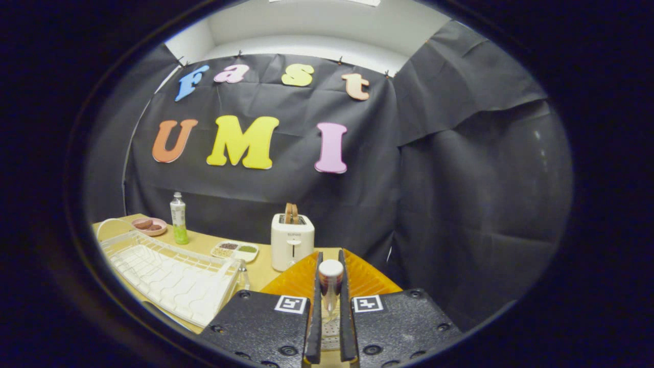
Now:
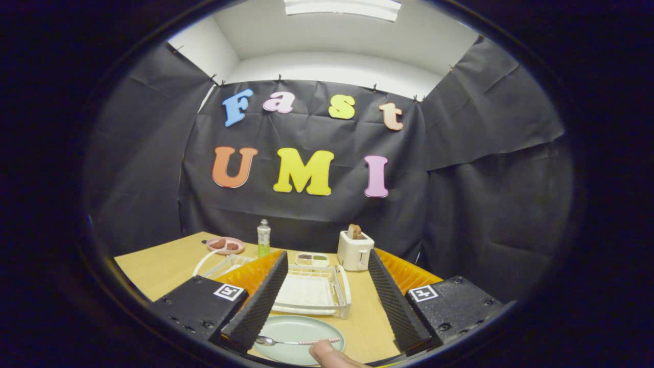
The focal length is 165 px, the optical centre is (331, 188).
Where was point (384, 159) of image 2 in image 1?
[342, 128]
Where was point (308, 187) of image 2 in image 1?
[244, 158]
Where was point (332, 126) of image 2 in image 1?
[283, 93]
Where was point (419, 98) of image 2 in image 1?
[391, 73]
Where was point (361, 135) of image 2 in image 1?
[317, 102]
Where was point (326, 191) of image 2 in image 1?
[265, 163]
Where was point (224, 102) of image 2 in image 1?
[181, 79]
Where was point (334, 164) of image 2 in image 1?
[279, 132]
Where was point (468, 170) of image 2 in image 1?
[451, 138]
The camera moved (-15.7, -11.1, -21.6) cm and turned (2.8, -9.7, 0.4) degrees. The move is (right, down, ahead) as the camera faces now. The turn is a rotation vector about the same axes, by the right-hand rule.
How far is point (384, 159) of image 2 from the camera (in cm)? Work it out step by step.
In image 1: (342, 128)
Lens distortion: too large to triangulate
Depth ≈ 107.2 cm
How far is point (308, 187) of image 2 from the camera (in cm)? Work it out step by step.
In image 1: (244, 158)
Lens distortion: too large to triangulate
Depth ≈ 98.5 cm
